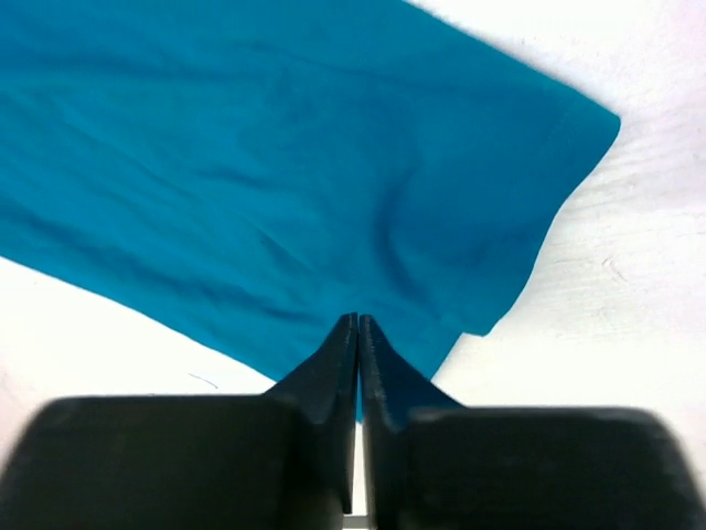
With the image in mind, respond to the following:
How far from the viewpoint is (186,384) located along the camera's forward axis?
0.28 meters

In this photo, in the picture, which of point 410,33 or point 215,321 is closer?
point 410,33

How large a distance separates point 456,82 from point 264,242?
0.368ft

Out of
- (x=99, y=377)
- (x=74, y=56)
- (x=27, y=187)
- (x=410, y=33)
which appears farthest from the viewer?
(x=99, y=377)

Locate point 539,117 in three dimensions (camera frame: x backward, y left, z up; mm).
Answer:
(-167, -69, 60)

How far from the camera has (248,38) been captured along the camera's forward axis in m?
0.17

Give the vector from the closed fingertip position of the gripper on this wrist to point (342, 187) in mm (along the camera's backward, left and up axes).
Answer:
(-43, 7, 55)

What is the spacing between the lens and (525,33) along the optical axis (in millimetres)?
155

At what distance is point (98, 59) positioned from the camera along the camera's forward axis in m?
0.18

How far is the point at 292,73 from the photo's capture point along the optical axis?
17.4cm

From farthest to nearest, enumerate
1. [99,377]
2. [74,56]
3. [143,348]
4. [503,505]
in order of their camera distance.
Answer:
[99,377]
[143,348]
[74,56]
[503,505]

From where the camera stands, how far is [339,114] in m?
0.18

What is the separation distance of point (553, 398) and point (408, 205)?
131mm

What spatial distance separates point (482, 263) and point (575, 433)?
0.17m

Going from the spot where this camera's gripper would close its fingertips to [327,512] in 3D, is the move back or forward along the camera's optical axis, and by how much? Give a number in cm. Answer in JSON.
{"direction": "back", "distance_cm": 8.5}

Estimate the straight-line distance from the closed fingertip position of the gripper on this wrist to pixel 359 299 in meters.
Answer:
0.07

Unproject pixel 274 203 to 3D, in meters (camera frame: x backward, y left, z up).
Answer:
(-0.201, 0.041, 0.032)

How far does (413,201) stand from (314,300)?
7.3 cm

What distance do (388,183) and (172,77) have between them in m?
0.10

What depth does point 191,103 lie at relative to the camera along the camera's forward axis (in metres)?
0.18

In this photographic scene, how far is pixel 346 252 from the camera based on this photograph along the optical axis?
0.679 feet

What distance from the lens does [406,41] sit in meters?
0.16

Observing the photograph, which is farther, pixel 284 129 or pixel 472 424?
pixel 284 129

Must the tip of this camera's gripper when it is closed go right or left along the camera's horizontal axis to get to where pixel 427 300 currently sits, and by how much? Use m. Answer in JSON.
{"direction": "right", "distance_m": 0.033}

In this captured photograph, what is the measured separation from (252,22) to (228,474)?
6.99 inches

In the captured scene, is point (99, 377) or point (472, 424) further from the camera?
point (99, 377)

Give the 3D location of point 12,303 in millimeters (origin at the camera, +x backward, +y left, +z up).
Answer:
(-270, 220, -20)
